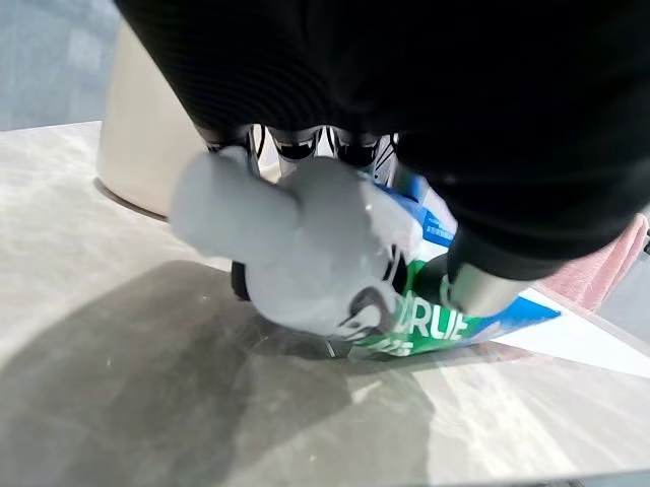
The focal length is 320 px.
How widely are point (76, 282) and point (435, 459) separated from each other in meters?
0.177

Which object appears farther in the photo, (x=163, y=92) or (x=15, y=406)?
(x=163, y=92)

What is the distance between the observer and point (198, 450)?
0.102 m

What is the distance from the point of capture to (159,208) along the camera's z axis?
0.753 ft

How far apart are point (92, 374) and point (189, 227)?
7.2 centimetres

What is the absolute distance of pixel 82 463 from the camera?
3.40 inches

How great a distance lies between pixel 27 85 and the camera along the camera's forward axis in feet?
1.332

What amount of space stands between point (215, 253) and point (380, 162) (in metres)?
0.107

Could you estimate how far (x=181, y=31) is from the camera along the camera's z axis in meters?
0.061

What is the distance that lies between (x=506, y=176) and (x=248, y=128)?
0.079m

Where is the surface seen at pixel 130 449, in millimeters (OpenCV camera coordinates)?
(-59, 55, 94)

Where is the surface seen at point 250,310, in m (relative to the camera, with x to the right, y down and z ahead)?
(-0.045, 0.027, 0.175)

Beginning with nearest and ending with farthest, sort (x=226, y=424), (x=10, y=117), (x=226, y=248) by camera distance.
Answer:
(x=226, y=248) → (x=226, y=424) → (x=10, y=117)

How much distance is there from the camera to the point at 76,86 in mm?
423

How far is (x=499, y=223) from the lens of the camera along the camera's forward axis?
6.6cm

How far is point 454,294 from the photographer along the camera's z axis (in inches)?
4.11

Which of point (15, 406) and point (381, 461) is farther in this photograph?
point (381, 461)

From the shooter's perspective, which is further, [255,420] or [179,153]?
[179,153]

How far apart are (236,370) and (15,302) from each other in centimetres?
8.7

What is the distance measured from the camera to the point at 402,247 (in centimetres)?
11.7

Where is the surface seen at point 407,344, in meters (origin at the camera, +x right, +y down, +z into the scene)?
(0.036, 0.039, 0.151)

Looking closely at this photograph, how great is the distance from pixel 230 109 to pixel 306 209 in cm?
3.3

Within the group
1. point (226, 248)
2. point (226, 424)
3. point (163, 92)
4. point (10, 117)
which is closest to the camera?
point (226, 248)
